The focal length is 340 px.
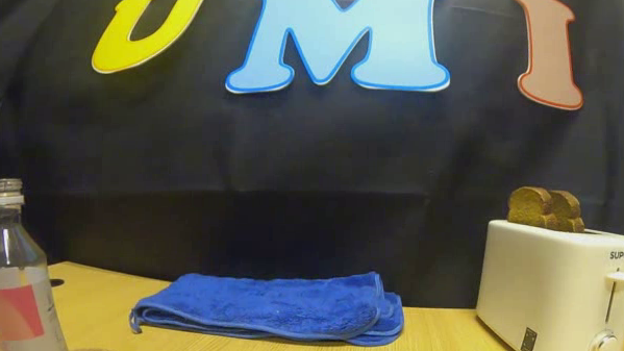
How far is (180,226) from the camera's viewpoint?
1.781 feet

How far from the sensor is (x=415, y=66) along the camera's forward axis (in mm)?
488

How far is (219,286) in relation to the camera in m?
0.464

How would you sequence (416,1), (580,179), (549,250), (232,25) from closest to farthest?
(549,250)
(580,179)
(416,1)
(232,25)

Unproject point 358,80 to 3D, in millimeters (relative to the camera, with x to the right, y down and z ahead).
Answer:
(65, -169, 498)

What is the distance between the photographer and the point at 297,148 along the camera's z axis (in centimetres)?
50.6

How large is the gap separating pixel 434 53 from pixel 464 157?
0.203 m

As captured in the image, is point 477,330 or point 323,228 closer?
point 477,330

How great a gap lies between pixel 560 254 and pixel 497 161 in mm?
254

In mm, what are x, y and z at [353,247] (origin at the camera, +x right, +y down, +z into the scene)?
(62, 122, 486)

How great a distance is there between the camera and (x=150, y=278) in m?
0.579

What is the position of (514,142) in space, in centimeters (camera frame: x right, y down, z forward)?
(31.0, -7.4, 45.5)

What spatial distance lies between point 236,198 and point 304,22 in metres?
0.354

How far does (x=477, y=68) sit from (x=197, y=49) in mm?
484

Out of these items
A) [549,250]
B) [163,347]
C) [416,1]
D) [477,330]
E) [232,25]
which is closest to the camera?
[549,250]

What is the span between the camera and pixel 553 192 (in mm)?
318

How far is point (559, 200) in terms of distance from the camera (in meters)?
0.304

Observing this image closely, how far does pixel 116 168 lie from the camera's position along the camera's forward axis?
0.572 meters

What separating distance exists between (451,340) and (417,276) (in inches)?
5.70

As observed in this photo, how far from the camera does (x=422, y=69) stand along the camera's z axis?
1.592 feet

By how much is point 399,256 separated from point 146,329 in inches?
15.06

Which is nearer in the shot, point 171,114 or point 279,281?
point 279,281

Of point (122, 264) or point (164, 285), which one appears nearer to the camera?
point (164, 285)
